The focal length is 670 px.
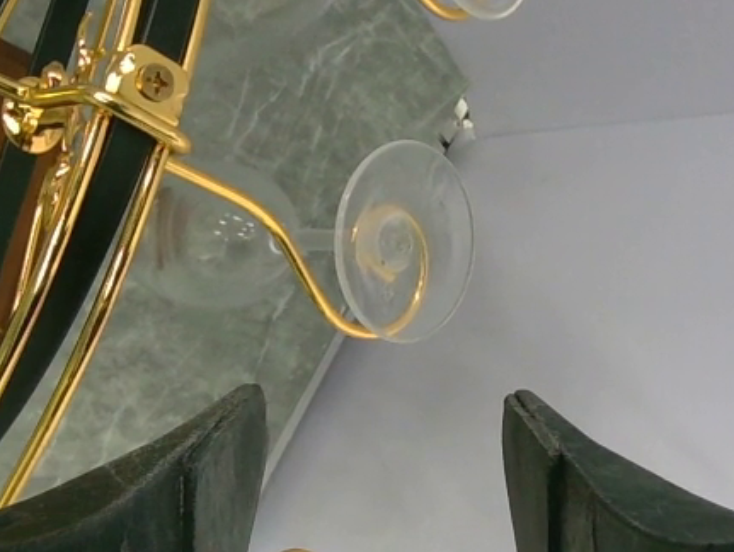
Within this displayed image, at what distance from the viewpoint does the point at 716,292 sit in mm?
439

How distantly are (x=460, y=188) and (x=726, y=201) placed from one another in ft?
1.06

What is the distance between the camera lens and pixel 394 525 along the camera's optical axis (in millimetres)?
482

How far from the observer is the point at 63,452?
1.399 ft

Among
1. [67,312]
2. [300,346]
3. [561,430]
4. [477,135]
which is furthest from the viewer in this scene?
[477,135]

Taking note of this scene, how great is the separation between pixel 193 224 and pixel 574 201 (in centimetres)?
36.5

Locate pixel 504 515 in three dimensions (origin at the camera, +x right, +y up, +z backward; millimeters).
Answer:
(93, -161, -436)

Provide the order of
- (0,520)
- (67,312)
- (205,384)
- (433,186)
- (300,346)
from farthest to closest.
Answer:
(300,346)
(205,384)
(433,186)
(67,312)
(0,520)

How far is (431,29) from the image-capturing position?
2.081 ft

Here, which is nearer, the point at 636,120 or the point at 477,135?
the point at 636,120

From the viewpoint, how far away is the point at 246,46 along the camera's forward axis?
0.50m

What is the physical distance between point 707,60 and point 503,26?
174mm

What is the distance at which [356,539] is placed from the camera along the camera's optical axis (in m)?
0.49

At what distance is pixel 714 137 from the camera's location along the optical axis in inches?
20.32

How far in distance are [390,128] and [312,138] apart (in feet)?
0.29

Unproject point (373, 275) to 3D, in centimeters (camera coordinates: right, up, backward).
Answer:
(0.3, 0.0, -23.0)

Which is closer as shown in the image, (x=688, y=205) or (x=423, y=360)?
(x=688, y=205)

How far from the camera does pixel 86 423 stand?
0.43m

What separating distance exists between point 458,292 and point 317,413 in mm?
368

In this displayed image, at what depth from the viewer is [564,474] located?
0.09 meters

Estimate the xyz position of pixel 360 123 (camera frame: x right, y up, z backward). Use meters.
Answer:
(-0.005, 0.129, -0.581)

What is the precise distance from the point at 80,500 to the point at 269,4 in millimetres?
487

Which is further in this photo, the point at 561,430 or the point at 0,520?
the point at 561,430
